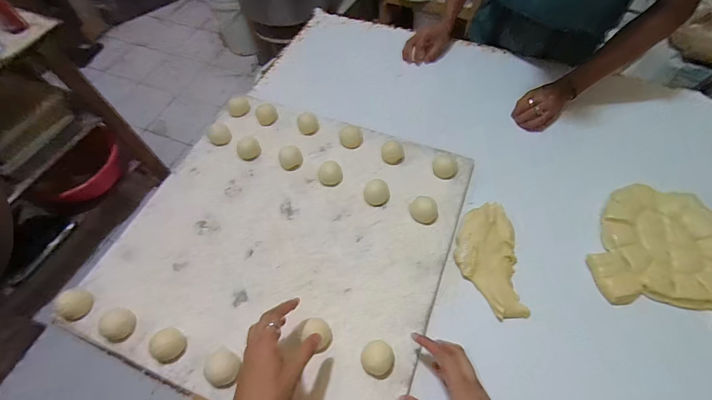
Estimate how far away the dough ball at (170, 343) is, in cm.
51.5
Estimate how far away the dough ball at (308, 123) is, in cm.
75.8
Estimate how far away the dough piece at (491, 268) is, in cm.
59.4
